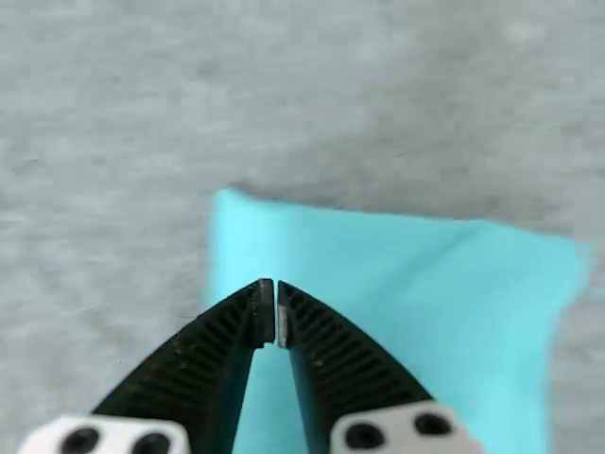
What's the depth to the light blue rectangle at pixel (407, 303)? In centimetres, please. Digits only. 21
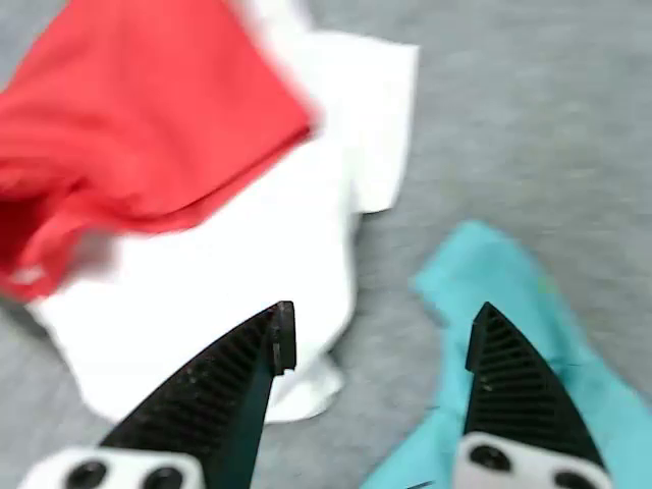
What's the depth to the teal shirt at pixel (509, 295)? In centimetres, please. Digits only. 25
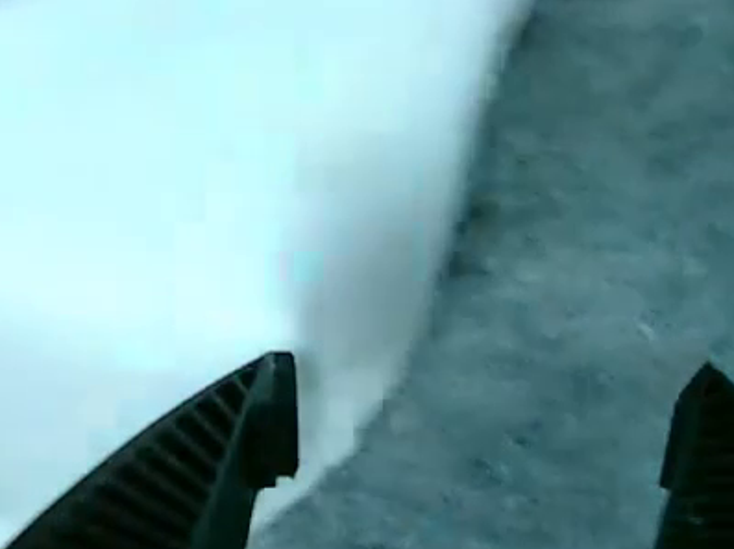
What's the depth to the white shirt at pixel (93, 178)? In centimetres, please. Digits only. 16
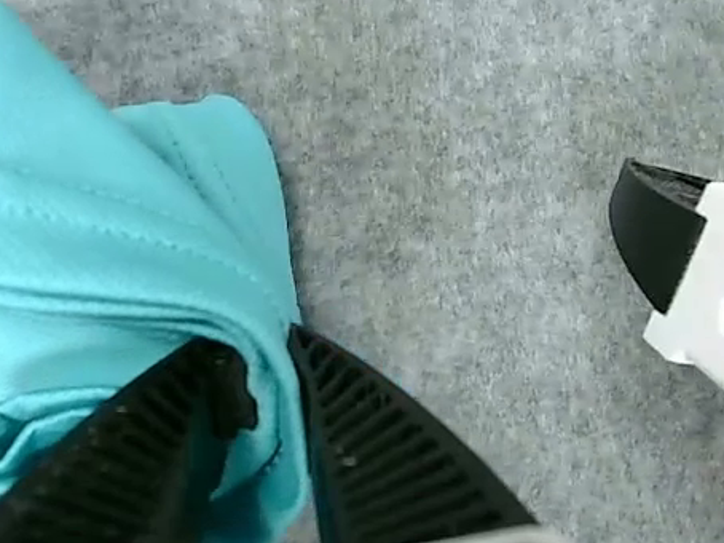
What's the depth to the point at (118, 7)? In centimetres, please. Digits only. 20
